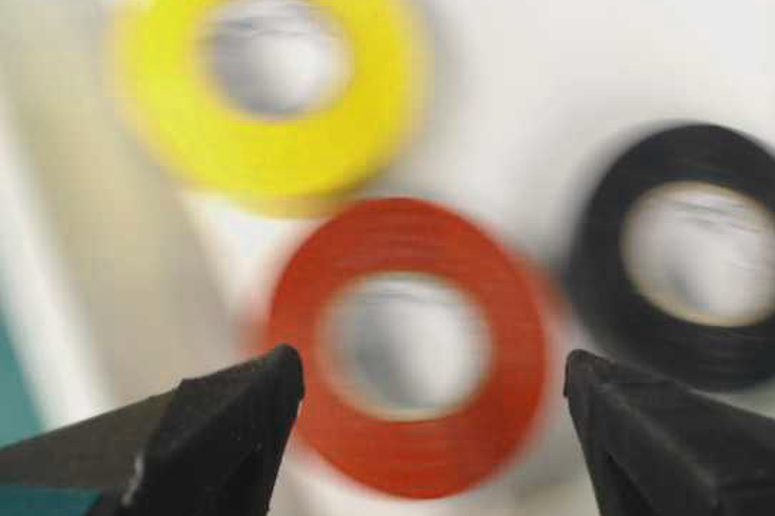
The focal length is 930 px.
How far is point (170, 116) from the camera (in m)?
0.231
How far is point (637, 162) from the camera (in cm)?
23.7
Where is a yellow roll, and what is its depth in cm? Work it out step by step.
Location: (233, 150)
Edges: (125, 90), (421, 90)
Apparent size = 421 - 125 = 296 px
Actual size: about 7.4 cm
Depth = focal length * actual size / apparent size = 930 * 7.4 / 296 = 23.2 cm
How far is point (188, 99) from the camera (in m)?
0.232
